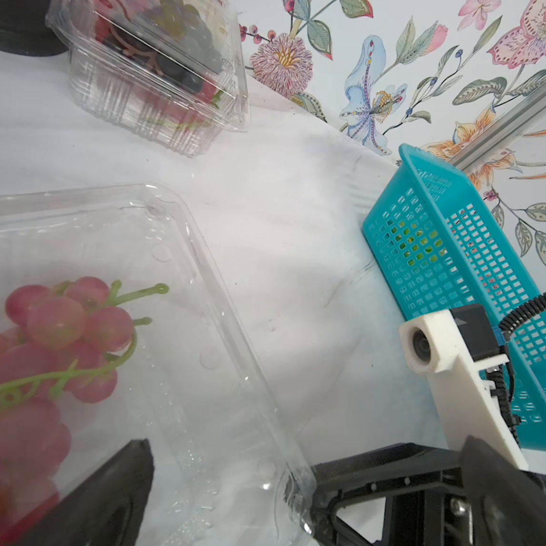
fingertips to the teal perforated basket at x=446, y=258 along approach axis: 9.6 inches
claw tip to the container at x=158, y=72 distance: 9.4 inches
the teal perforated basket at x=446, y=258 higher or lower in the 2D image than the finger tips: higher
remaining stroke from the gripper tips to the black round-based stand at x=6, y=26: 7.6 inches
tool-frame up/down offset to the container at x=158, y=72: up: 4.2 inches
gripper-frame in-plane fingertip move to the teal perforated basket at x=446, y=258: right: 5.7 inches, down: 1.8 inches
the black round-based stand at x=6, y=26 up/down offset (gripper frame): up: 5.2 inches
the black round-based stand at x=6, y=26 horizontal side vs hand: left
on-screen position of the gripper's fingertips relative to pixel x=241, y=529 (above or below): above
